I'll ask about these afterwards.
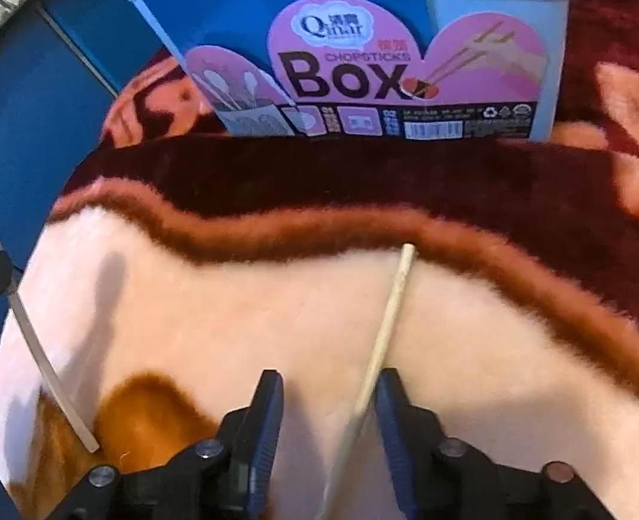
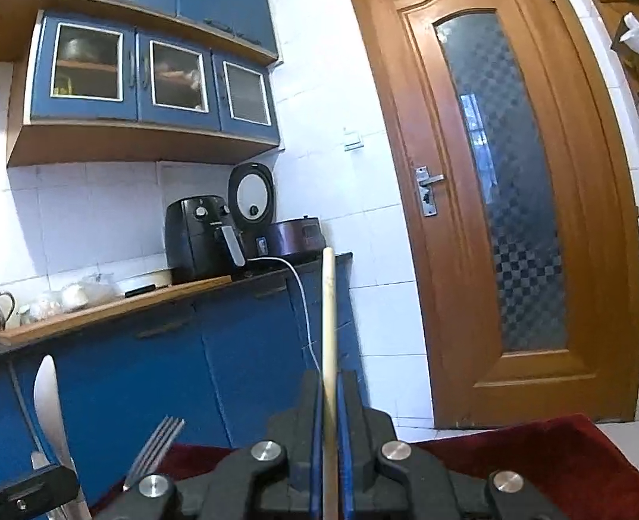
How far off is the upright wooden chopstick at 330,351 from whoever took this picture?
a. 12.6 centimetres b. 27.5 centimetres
a.
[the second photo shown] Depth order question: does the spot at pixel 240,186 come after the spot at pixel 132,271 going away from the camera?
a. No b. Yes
b.
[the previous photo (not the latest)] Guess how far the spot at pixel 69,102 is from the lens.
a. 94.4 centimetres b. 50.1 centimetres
b.
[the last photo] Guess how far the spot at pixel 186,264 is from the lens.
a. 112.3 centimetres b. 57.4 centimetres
a.
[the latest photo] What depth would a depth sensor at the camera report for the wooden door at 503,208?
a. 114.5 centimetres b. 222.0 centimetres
a.
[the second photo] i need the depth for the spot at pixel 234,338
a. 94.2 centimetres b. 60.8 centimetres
a.
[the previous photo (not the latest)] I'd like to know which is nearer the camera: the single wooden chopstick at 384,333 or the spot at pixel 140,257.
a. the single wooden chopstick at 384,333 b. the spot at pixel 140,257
a.
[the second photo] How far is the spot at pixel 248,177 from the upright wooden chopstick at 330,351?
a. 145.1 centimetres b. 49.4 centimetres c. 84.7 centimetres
a.
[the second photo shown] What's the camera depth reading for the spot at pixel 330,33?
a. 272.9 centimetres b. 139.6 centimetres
b.
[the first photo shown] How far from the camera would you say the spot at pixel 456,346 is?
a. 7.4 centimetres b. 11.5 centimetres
b.
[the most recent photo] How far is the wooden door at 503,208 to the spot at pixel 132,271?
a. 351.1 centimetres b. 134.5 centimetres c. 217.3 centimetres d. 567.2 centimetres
b.
